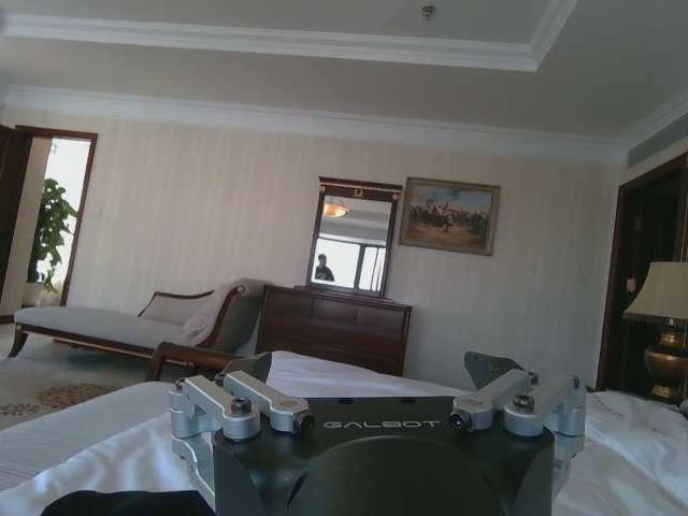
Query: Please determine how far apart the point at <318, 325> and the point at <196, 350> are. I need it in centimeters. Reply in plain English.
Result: The point at <196, 350> lies at a distance from the point at <318, 325> of about 149 centimeters.
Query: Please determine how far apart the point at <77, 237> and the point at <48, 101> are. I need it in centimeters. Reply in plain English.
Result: The point at <48, 101> lies at a distance from the point at <77, 237> of about 144 centimeters.
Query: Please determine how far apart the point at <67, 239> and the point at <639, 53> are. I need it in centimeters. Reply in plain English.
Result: The point at <639, 53> lies at a distance from the point at <67, 239> of about 510 centimeters.
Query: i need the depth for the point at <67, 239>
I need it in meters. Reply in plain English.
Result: Looking through the camera, the point at <67, 239> is about 4.43 meters away.
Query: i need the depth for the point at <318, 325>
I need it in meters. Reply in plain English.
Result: The point at <318, 325> appears at a camera distance of 3.23 meters.
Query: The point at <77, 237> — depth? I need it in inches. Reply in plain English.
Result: Looking through the camera, the point at <77, 237> is about 160 inches away.
